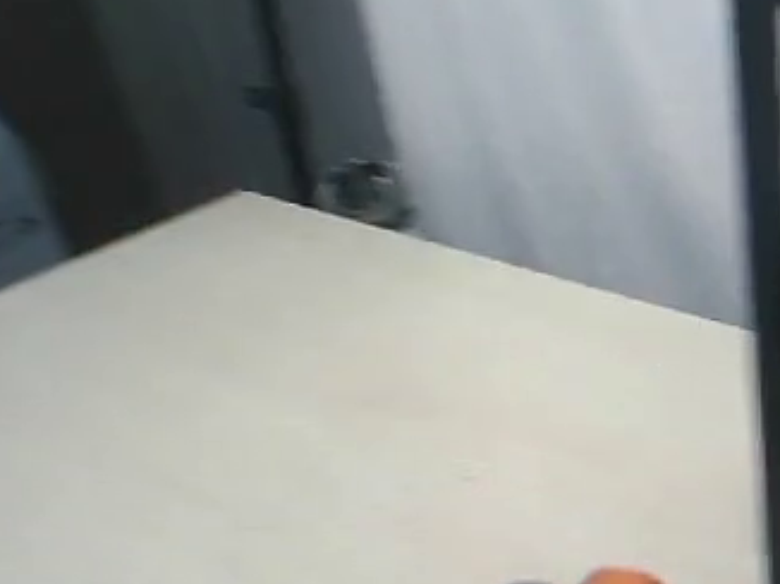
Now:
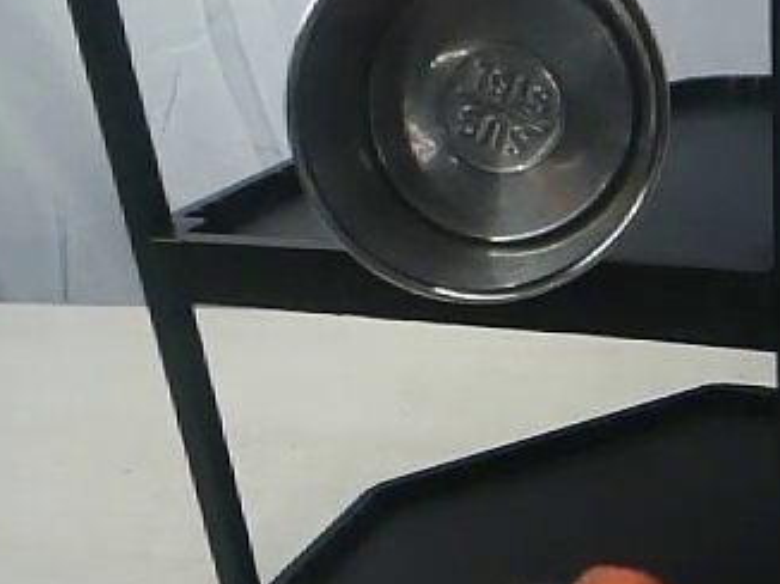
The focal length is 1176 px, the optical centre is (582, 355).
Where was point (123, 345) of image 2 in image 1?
[651, 357]
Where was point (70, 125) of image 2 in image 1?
[635, 107]
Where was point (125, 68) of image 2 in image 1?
out of view
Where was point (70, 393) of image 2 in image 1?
[601, 407]
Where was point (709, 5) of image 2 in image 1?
out of view
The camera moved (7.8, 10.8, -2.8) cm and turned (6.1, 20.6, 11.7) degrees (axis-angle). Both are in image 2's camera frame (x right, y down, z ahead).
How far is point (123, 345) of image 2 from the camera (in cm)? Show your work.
Same point in image 1: (651, 357)
Lens distortion: small
Without the rotation = (651, 357) rotated by (-6.1, -20.6, -11.7) degrees = (231, 516)
Disparity in y = 516 - 345 = 171 px
Pixels from centre = 516 - 355 = 161 px
Depth = (focal length · move down - pixels from centre · move ahead) / disparity = (1176 · 10.8 - 161 · (-2.8)) / 171 = (12700.8 - (-450.8)) / 171 = 13151.6 / 171 = 76.9 cm
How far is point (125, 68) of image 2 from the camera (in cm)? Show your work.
Same point in image 1: out of view, so can't triangulate
Depth ≈ 36.0 cm
